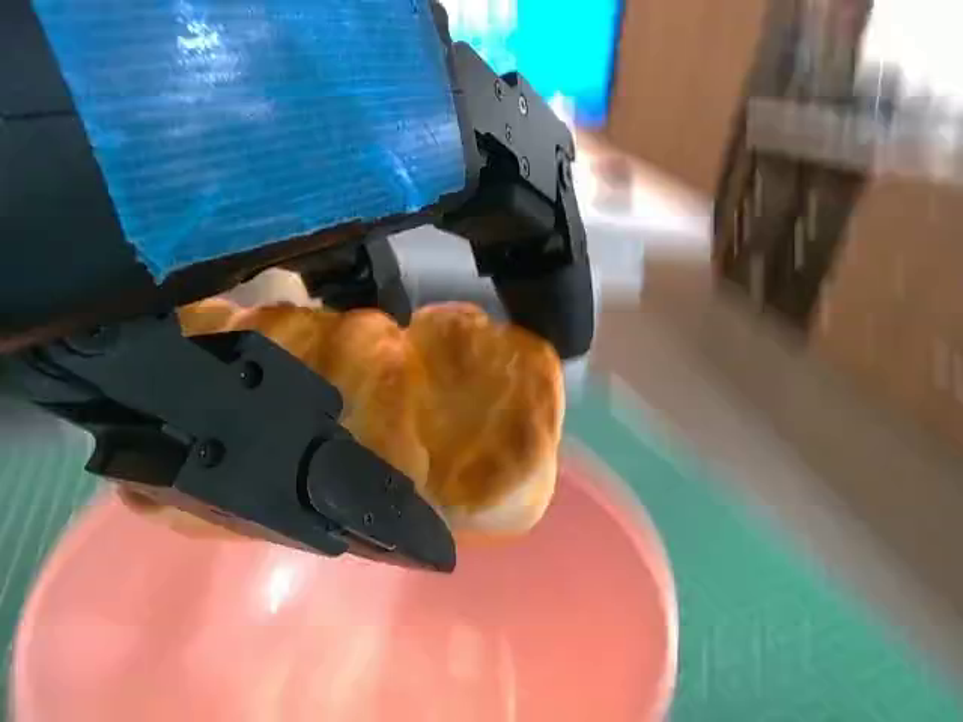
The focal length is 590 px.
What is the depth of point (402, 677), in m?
0.238
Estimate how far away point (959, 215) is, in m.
2.041
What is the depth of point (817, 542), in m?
1.575
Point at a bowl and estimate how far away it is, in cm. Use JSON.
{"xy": [152, 624], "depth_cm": 19.2}
